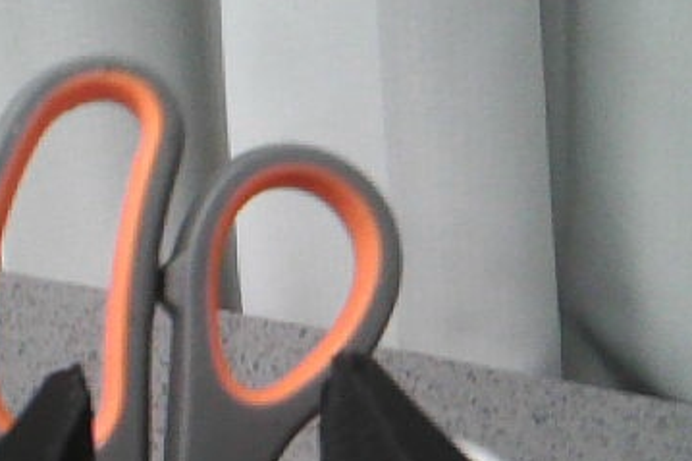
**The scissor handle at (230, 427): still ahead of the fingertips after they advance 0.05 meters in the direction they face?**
no

